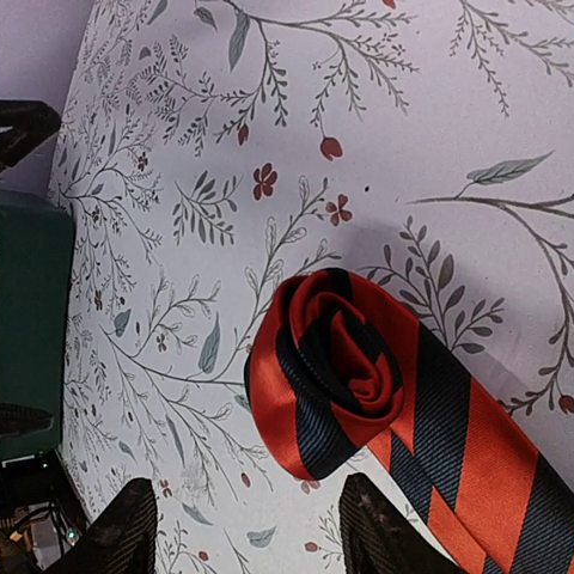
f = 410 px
In gripper-forward terms, how far away is the dark green container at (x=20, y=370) from the tips, in centimetres? Number only.
24.0
Should you shift left or right to be lined up with the dark green container?
left
